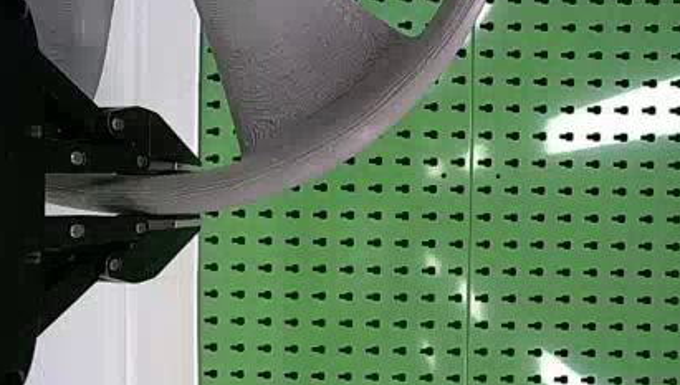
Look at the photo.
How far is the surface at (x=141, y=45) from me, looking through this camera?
The camera is 56.0cm from the surface at (x=141, y=45).

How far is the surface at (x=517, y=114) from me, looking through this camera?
The camera is 62.7cm from the surface at (x=517, y=114).

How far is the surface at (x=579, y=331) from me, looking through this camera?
The camera is 63.6cm from the surface at (x=579, y=331).

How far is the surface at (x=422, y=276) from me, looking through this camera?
The camera is 64.7cm from the surface at (x=422, y=276).

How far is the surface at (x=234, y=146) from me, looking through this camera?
The camera is 65.4cm from the surface at (x=234, y=146).

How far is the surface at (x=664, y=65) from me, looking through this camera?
The camera is 59.4cm from the surface at (x=664, y=65).

